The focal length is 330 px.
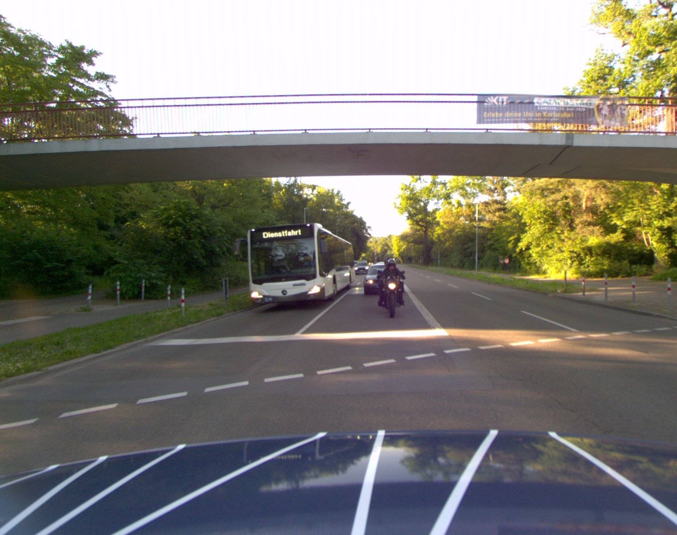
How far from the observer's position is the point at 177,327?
31.2 ft

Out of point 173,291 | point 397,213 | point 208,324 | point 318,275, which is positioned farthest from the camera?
point 397,213

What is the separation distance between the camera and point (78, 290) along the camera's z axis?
68.7 ft

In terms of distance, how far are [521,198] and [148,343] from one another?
3121 cm

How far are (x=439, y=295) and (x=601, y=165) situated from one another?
8.06 metres

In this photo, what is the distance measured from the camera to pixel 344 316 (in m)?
10.4

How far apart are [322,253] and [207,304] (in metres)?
5.87

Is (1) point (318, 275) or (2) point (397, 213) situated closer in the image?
(1) point (318, 275)

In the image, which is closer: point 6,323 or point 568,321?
point 568,321

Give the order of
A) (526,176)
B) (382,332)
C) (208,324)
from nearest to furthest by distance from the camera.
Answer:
1. (382,332)
2. (208,324)
3. (526,176)

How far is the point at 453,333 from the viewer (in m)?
7.19

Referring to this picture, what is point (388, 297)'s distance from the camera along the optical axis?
937 centimetres

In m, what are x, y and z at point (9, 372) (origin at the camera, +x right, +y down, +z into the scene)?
(-5.34, 1.73, 6.31)

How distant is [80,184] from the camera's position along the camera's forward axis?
14.9m

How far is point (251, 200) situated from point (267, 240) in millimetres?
11955

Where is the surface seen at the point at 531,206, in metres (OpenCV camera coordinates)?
(16.01, -5.02, 25.39)

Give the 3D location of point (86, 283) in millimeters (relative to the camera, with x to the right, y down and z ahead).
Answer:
(-14701, 915, 22045)

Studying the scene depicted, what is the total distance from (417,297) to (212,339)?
330 inches

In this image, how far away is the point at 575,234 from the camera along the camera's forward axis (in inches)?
860

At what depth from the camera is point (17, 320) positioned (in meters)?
11.8

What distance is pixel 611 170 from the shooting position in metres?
10.9

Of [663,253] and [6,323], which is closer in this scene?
[6,323]

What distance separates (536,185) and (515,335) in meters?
21.1
